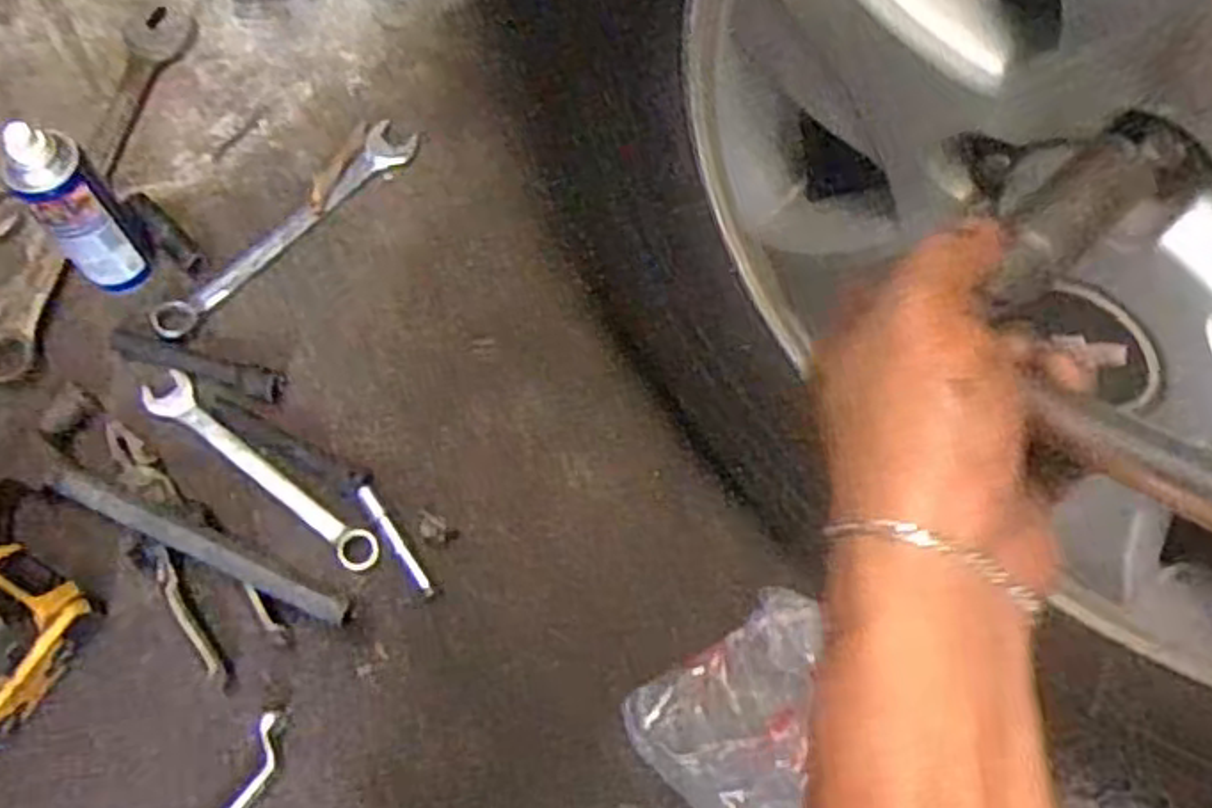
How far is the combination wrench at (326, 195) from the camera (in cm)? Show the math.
Edges: (156, 335), (416, 132)
Real span across the view: about 25.9 cm
Apparent span = sqrt((416 - 156)^2 + (335 - 132)^2) = 330 px
Focal length: about 1040 px
Distance from the camera = focal length * real span / apparent span = 1040 * 25.9 / 330 = 81.6 cm
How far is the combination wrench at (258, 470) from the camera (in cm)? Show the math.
Edges: (153, 382), (373, 568)
Real span across the view: about 20.4 cm
Apparent span = sqrt((373 - 153)^2 + (568 - 382)^2) = 288 px
Distance from the camera = focal length * real span / apparent span = 1040 * 20.4 / 288 = 73.7 cm
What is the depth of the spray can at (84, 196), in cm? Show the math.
Edges: (9, 122), (135, 290)
Real span across the view: about 14.7 cm
Apparent span = sqrt((135 - 9)^2 + (290 - 122)^2) = 210 px
Distance from the camera = focal length * real span / apparent span = 1040 * 14.7 / 210 = 72.8 cm
